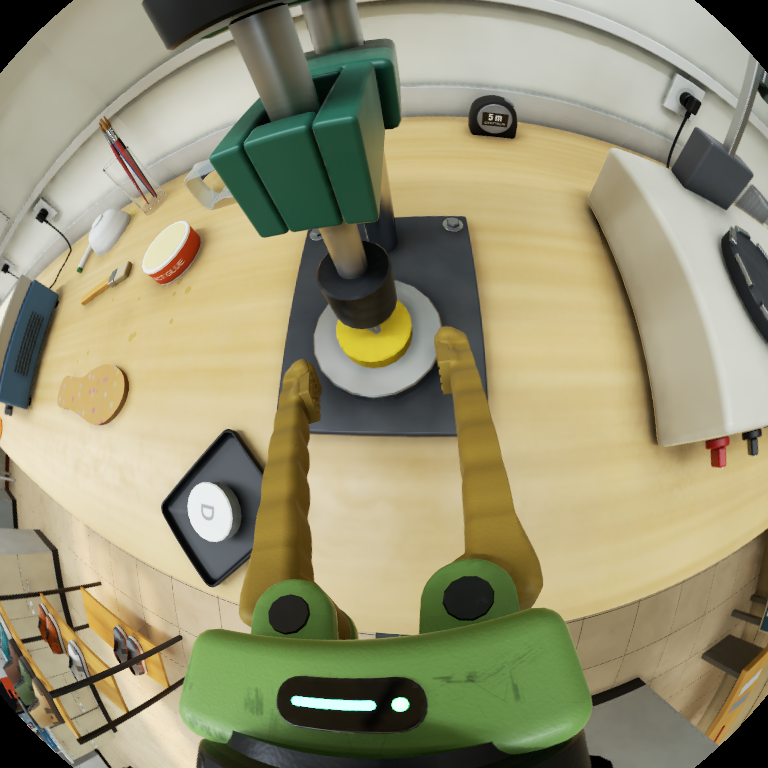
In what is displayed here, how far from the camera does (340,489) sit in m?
0.222

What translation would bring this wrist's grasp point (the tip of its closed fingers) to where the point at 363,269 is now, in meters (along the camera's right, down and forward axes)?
(-0.005, -0.044, -0.033)

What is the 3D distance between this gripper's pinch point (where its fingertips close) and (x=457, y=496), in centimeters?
12.0

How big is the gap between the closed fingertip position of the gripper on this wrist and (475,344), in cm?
9.6

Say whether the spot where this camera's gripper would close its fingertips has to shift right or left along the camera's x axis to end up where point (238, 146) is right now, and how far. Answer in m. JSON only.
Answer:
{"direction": "left", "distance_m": 0.034}

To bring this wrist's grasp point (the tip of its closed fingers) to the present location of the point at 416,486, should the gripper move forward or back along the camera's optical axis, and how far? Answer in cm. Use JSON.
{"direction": "forward", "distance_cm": 4.3}

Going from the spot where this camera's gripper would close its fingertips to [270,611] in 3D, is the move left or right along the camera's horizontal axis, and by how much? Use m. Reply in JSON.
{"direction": "left", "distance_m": 0.018}

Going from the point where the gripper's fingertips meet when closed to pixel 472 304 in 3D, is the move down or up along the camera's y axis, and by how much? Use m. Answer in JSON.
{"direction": "up", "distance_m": 0.055}

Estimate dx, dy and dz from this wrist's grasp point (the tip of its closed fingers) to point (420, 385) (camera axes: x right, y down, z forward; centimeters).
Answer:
(3.2, 1.3, 4.9)

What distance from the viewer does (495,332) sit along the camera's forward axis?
240mm

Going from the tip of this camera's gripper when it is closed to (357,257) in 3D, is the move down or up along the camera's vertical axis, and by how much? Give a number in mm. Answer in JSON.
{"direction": "up", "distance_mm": 46}

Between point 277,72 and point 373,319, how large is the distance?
0.426ft

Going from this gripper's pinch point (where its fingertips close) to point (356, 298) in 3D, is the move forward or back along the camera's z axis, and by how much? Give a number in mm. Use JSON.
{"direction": "back", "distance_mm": 33}

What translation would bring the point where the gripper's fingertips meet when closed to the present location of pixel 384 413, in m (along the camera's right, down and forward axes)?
(0.005, 0.034, 0.049)

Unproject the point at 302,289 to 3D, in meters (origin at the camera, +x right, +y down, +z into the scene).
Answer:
(-0.076, -0.089, 0.263)

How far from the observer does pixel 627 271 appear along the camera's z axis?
0.701 feet

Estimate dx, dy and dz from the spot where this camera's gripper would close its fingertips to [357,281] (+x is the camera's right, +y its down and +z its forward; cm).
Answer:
(-0.8, -3.9, -3.2)

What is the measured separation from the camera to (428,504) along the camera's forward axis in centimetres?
21.1

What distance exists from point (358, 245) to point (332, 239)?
1.4 cm
